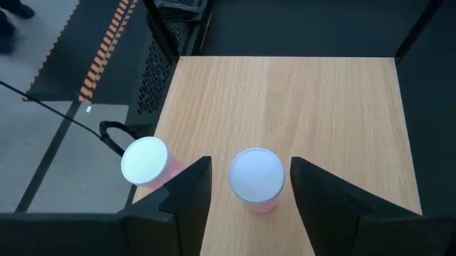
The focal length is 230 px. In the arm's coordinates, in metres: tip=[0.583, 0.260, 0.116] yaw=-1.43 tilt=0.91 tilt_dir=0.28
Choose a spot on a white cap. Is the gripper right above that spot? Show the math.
White cap: pixel (257, 180)
Where the gripper would land: (251, 170)
Error right in the picture ~ 0.003 m
Error up in the picture ~ -0.006 m
Picture right, in the arm's axes = (cos(yaw), sin(yaw)) = (cos(-1.43), sin(-1.43)) = (0.140, -0.990)
Picture up, in the arm's axes = (-sin(yaw), cos(yaw)) = (0.990, 0.140)
Move = error right * picture right + error up * picture up = 0.003 * (0.140, -0.990) + (-0.006) * (0.990, 0.140) = (-0.006, -0.004) m
Goal = tip + move = (0.583, 0.260) + (-0.006, -0.004) = (0.577, 0.256) m
Length of the move = sqrt((-0.006)**2 + (-0.004)**2) = 0.007 m
Lined up (within 0.02 m)? 0.007 < 0.02, so yes
